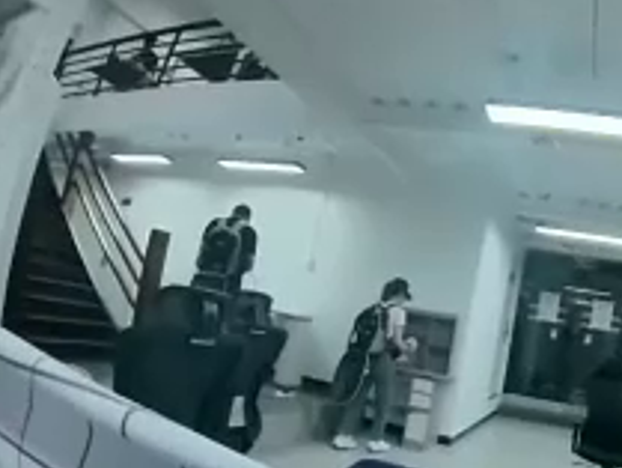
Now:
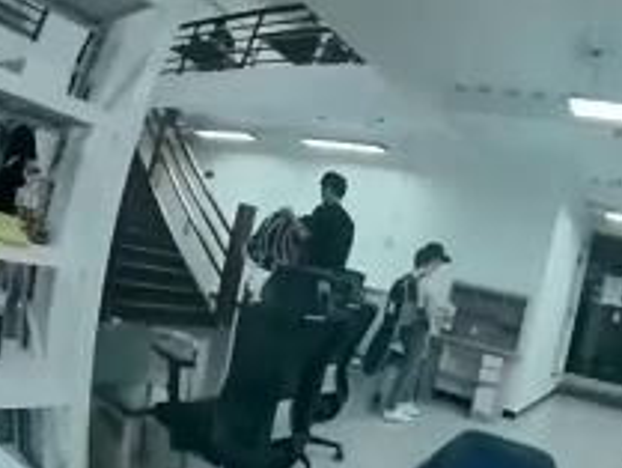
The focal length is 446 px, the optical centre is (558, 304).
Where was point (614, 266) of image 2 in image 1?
[549, 282]
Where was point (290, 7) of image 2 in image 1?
[206, 23]
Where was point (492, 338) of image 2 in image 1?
[421, 361]
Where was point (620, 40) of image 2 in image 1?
[536, 43]
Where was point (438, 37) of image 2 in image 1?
[352, 46]
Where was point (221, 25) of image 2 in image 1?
[139, 44]
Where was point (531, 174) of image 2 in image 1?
[456, 189]
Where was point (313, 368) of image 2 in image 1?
[214, 399]
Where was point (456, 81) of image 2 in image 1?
[374, 94]
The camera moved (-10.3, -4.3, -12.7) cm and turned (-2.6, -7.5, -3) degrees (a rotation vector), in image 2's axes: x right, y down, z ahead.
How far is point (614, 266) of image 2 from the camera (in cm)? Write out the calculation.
Match in image 1: (549, 282)
Lens distortion: small
Without the rotation = (549, 282) rotated by (2.6, 7.5, 3) degrees = (609, 263)
Parallax in x = 609 - 614 = -5 px, too small to triangulate
Estimated depth ≈ 550.1 cm
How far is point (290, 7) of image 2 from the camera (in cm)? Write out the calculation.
Match in image 1: (206, 23)
Lens distortion: too large to triangulate
Estimated depth ≈ 417.3 cm
